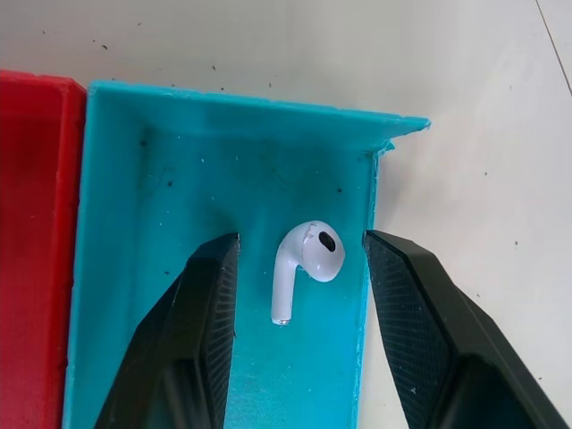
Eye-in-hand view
Distance, the spot at column 278, row 39 to the spot at column 137, row 28 (centimetres)? A rough figure will do. Format: JSON
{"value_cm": 5}

Can you tell if the spot at column 160, row 70 is closer to the camera than the spot at column 441, row 315? Format: JSON
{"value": false}

Guess how far the spot at column 137, row 28 is from the lens. In centimetres, please. A rough figure will do. Format: JSON
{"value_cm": 11}

How far back from the lens is the spot at column 260, row 180 (centimetres)? A rough figure will do. Format: JSON
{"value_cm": 12}

Give me the range from the camera to the spot at column 278, row 39. In centimetres, please. A rough figure will do. Format: JSON
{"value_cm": 12}

